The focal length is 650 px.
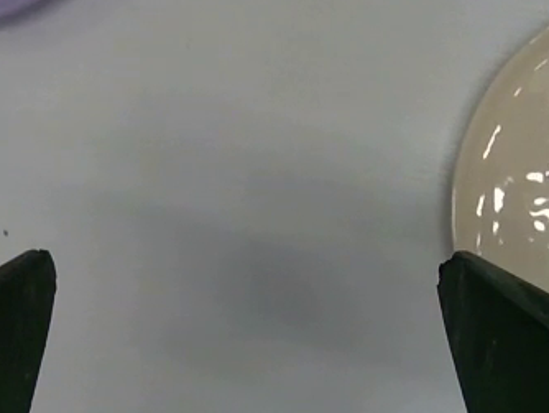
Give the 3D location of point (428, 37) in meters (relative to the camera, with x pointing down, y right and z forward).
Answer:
(-0.083, 0.075, 0.313)

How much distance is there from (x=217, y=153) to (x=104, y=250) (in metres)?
0.08

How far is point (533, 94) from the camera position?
295 mm

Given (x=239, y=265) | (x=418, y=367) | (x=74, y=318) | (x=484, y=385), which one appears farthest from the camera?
(x=74, y=318)

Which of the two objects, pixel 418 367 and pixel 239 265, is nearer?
pixel 418 367

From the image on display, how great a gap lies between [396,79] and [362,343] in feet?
0.43

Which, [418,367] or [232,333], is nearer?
[418,367]

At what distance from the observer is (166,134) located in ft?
1.14

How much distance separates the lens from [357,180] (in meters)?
0.32

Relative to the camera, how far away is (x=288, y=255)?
0.33m

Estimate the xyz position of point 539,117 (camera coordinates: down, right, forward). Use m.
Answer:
(-0.041, 0.121, 0.294)

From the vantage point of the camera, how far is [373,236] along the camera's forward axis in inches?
12.56

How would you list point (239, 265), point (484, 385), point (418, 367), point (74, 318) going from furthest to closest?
1. point (74, 318)
2. point (239, 265)
3. point (418, 367)
4. point (484, 385)

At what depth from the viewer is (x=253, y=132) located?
1.101 feet

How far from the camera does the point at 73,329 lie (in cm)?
36.2

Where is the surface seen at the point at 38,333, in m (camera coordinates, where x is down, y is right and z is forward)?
(0.027, -0.051, 0.139)

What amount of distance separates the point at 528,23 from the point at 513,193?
8.0cm

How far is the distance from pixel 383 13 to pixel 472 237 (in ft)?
0.39

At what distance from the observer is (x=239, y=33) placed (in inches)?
13.33

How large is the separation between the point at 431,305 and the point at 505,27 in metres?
0.14

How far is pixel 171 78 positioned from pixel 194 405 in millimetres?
174

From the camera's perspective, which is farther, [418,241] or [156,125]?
[156,125]

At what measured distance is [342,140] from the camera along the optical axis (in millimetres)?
324
